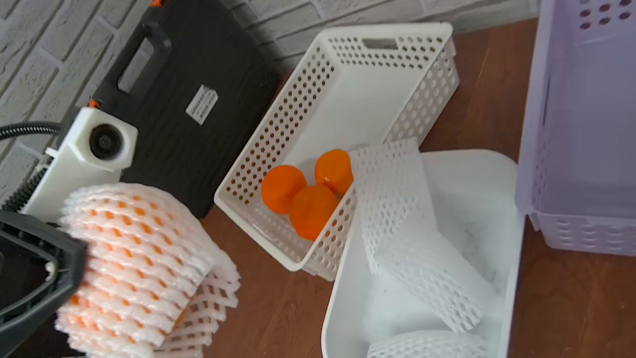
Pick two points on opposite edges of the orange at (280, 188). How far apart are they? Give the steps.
Real size: about 7.0 cm
Opposite edges: (268, 207), (295, 167)
Size in the image = sqrt((295 - 268)^2 + (207 - 167)^2) = 48 px
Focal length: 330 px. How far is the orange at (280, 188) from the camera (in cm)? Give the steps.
Distance = focal length * real size / size in the image = 330 * 7.0 / 48 = 48.1 cm
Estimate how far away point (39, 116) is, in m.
0.599
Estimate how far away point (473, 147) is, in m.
0.398
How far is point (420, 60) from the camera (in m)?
0.468
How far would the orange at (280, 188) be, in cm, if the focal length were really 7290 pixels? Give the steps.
Distance = focal length * real size / size in the image = 7290 * 7.0 / 48 = 1063.1 cm
